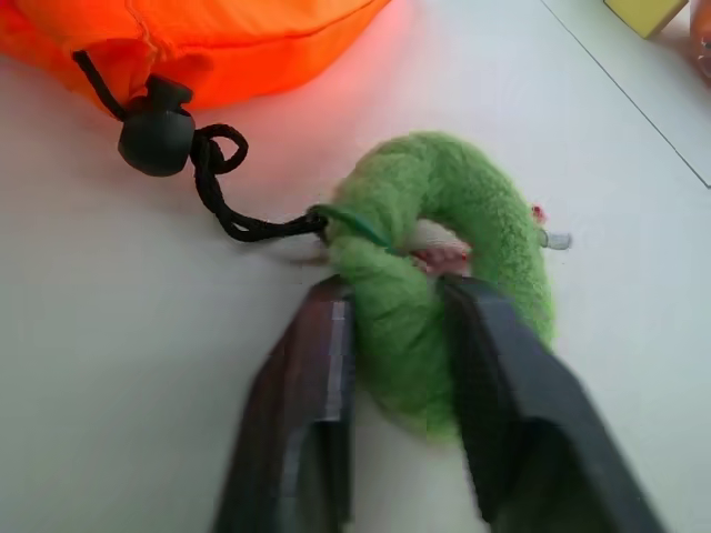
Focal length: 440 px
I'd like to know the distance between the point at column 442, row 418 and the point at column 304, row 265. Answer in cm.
4.8 cm
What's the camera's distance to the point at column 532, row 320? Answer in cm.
10.1 cm
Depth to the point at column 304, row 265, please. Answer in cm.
10.9 cm
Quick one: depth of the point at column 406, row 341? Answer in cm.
8.4 cm
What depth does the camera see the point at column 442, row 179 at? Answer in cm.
11.2 cm
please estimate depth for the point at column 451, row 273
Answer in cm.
9.9 cm
